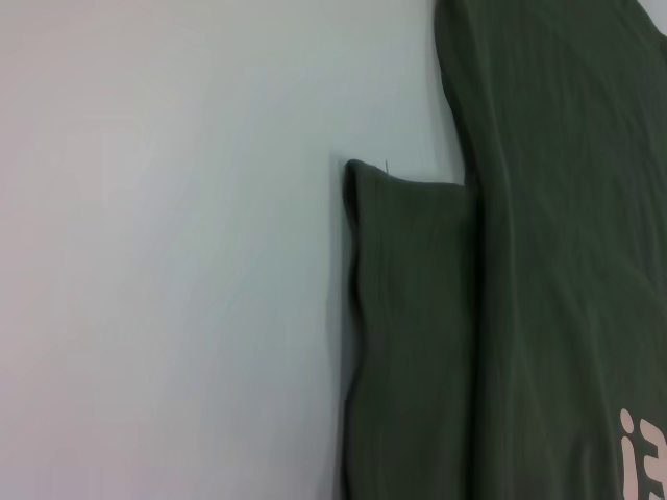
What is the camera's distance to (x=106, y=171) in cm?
17.8

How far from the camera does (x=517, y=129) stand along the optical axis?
361mm

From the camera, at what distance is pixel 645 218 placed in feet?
1.501

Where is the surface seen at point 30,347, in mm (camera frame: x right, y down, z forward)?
(-69, 22, 150)

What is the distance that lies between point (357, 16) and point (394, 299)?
0.136 meters

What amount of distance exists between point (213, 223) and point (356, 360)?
2.76 inches

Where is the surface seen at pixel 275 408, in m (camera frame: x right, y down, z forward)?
(-0.015, 0.047, 0.192)

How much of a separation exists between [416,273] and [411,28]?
13.8cm

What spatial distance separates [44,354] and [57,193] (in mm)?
42

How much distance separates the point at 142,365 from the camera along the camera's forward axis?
6.59 inches

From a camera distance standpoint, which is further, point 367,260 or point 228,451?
point 367,260

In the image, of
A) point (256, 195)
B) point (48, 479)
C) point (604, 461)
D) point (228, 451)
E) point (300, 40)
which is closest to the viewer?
point (48, 479)

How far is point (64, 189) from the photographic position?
16.8cm

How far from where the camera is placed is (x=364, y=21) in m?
0.293

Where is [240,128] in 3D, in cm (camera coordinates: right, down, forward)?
(-3.0, -4.3, 21.8)

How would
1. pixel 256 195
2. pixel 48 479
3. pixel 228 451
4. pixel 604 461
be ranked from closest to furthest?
pixel 48 479
pixel 228 451
pixel 256 195
pixel 604 461

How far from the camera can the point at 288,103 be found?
23.9cm

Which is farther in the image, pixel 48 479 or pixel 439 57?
pixel 439 57

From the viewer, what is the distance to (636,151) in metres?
0.490

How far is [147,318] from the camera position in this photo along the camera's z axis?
0.566 feet

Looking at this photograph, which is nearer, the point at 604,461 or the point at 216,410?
the point at 216,410

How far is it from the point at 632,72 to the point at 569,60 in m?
0.128

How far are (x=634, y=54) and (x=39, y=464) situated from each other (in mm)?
589
